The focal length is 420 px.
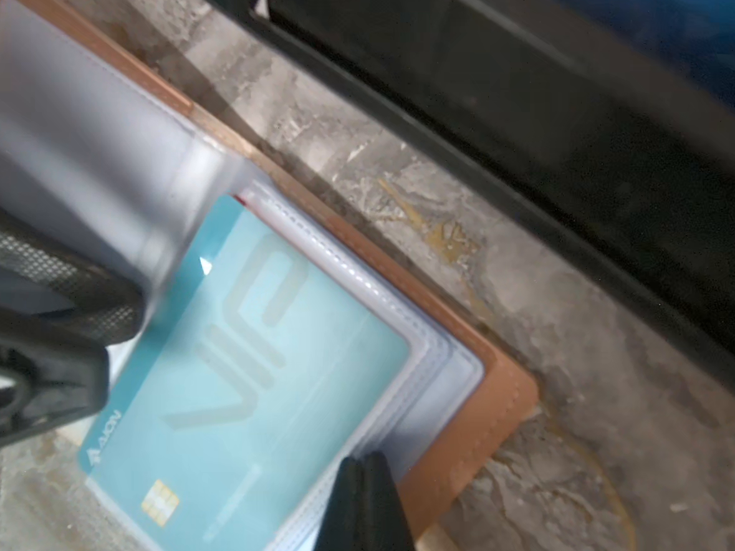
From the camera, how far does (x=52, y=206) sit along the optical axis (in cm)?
11.5

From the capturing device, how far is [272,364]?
0.329ft

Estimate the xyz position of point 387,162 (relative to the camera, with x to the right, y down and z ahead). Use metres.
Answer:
(0.004, -0.025, 0.095)

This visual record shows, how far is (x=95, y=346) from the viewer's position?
0.280ft

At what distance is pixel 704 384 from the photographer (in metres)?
0.085

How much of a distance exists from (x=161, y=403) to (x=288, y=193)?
0.060m

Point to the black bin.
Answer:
(504, 86)

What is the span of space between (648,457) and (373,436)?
0.188 ft

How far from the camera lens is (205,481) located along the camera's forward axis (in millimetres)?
110

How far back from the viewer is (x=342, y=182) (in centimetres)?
9.8

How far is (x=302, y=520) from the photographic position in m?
0.106

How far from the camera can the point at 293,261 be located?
96 mm

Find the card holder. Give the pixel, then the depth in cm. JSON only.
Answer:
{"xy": [478, 397], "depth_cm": 9.4}

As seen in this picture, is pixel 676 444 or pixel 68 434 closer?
pixel 676 444

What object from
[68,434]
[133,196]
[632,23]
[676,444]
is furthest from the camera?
[68,434]

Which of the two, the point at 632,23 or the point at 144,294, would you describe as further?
the point at 144,294

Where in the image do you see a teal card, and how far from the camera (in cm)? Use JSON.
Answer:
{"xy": [245, 366], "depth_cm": 10.2}

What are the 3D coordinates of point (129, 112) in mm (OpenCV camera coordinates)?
(-62, -40, 106)

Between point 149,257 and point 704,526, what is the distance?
138 millimetres

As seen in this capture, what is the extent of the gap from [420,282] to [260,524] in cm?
6.9
